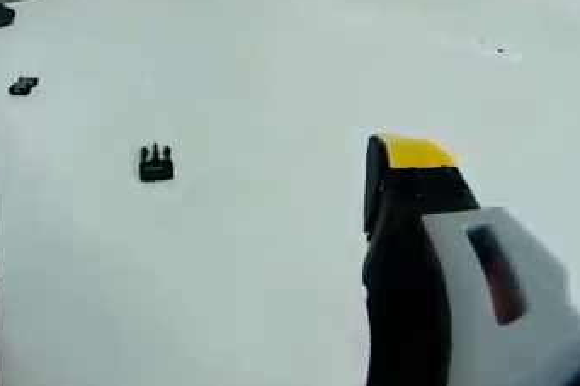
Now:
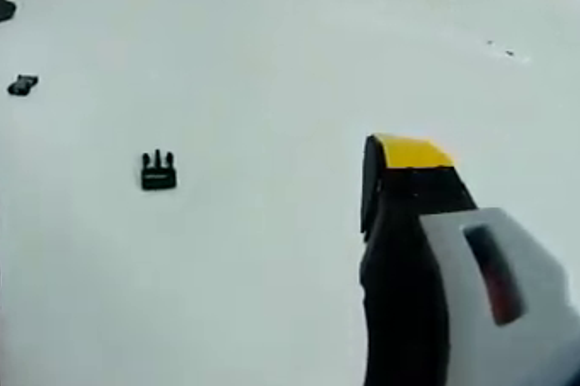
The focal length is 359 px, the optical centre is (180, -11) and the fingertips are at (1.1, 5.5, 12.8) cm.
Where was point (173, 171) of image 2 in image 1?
[171, 163]
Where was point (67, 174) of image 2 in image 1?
[66, 169]
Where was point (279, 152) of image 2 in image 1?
[274, 147]
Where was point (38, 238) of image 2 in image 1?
[36, 235]
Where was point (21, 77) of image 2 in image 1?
[22, 78]
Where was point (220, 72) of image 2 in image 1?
[215, 73]
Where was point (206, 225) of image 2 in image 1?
[203, 216]
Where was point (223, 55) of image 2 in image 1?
[218, 57]
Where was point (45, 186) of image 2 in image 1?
[43, 182]
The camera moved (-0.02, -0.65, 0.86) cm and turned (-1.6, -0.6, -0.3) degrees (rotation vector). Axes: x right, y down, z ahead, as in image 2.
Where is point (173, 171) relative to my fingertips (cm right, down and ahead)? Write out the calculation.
Match in image 1: (171, 163)
Lens distortion: too large to triangulate
Estimated depth ≈ 18.9 cm
Right of the camera ≈ -0.4 cm
Down from the camera ≈ 10.6 cm
Offset = (right, down, depth) - fingertips = (-0.4, 10.6, 18.9) - (1.1, 5.5, 12.8) = (-1.5, 5.1, 6.1) cm
Between the fingers? no
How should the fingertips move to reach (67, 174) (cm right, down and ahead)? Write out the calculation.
Match in image 1: (66, 169)
Lens distortion: large, but it has little effect on this depth
With the camera's turn undone = (66, 169) rotated by (1.6, 0.6, 0.3) degrees = (71, 155)
Disparity in y = 155 - 174 = -19 px
Pixels from centre = 155 - (-11) = 166 px
Depth = (focal length * move down - pixels from centre * move ahead) / disparity = (359 * (-0.65) - 166 * 0.86) / (-19) = (-233.35 - 142.76) / (-19) = -376.11 / (-19) = 19.8 cm
Right of the camera ≈ -7.2 cm
Down from the camera ≈ 11.8 cm
Offset = (right, down, depth) - fingertips = (-7.2, 11.8, 19.8) - (1.1, 5.5, 12.8) = (-8.3, 6.3, 7.0) cm
Between the fingers? no
